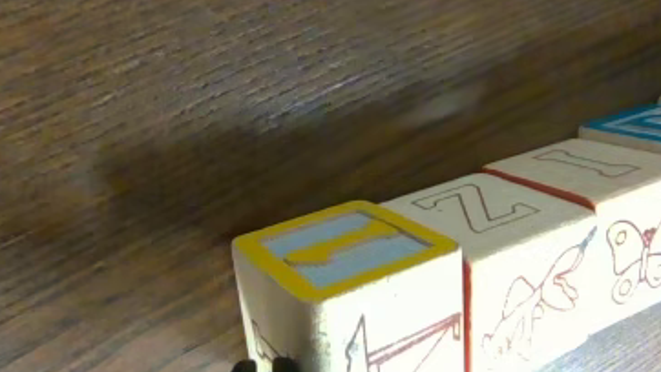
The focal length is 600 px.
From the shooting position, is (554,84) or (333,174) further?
(554,84)

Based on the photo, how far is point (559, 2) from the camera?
13.7cm

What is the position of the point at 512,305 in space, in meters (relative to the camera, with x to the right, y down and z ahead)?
(0.030, 0.020, 0.103)

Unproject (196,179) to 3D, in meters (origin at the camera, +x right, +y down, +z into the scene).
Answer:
(-0.024, -0.001, 0.104)

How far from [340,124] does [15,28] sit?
0.195ft

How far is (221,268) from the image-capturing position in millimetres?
111

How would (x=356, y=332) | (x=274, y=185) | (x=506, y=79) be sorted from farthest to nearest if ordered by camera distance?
(x=506, y=79), (x=274, y=185), (x=356, y=332)

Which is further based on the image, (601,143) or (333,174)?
(601,143)

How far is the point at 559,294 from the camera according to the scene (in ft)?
0.357

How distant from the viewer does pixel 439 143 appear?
0.129 meters

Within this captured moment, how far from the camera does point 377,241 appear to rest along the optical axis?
10.0 cm

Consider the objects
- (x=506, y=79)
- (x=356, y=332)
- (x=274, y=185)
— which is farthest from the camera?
(x=506, y=79)

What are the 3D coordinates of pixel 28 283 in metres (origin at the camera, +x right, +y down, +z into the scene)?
(-0.050, 0.016, 0.093)

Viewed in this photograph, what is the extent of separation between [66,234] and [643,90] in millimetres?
143

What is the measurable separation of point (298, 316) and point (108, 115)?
44mm

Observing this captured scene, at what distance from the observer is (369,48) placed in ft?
0.378

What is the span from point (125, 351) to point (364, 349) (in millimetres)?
45

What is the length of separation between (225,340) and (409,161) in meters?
0.053

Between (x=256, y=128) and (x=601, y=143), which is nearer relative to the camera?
(x=256, y=128)

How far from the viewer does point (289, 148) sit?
112 mm

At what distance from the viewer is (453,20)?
0.124 metres

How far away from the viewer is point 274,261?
9.7 centimetres

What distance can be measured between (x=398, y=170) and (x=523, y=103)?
0.036 metres
